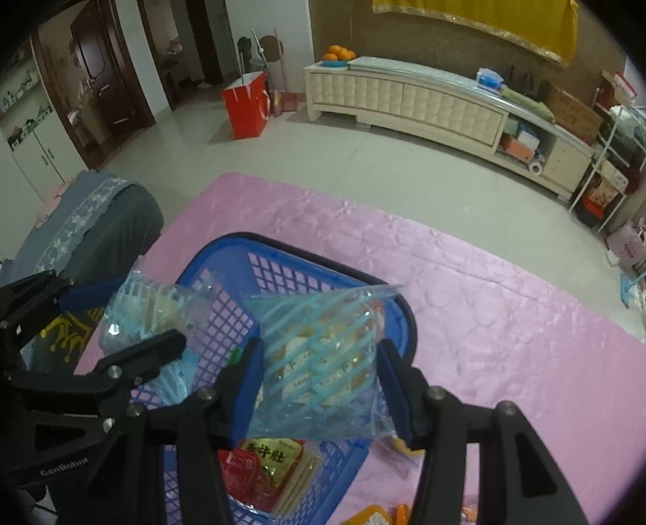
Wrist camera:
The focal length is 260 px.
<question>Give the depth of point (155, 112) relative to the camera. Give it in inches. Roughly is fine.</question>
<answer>75 in</answer>
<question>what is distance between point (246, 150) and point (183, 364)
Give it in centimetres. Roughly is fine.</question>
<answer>144 cm</answer>
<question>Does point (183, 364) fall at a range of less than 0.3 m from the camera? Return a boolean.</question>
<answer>true</answer>
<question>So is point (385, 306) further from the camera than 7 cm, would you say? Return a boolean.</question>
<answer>true</answer>
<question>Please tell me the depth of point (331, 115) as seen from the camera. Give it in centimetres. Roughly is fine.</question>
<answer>149 cm</answer>
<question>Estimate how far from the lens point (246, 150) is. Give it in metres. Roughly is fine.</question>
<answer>1.33 m</answer>
